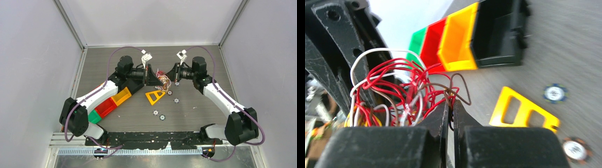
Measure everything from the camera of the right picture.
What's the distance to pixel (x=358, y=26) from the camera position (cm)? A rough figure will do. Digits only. 14
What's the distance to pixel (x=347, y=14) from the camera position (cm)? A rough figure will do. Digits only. 12
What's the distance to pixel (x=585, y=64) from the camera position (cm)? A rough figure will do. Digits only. 27
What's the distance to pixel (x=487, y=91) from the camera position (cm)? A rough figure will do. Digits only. 40
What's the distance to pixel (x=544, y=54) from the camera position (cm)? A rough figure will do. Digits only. 32
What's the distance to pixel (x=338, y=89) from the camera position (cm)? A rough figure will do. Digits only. 13
